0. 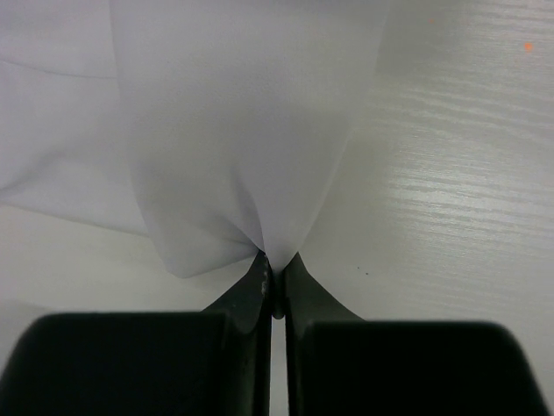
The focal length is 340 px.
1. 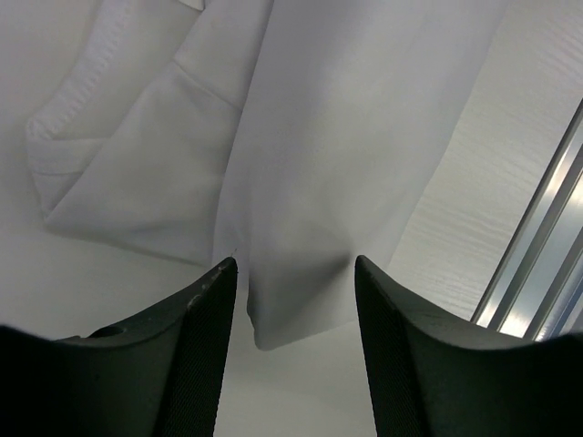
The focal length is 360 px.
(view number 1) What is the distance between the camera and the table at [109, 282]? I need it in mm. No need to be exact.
Around 179 mm.
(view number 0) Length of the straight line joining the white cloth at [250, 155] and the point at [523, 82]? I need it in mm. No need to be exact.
Straight line: 111 mm.
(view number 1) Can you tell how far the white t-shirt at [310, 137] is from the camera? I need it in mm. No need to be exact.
I'd say 121 mm.
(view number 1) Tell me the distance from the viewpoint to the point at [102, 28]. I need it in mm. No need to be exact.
The point at [102, 28] sits about 154 mm away.
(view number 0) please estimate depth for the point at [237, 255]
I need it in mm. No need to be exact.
I'd say 172 mm.
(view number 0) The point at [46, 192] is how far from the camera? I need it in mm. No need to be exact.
The camera is 187 mm from the point at [46, 192].
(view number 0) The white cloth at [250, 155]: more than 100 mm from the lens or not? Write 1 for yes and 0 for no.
1
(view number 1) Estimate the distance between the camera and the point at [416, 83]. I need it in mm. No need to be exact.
I'd say 129 mm.
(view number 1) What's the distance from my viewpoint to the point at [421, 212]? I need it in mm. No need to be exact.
The camera is 201 mm from the point at [421, 212].
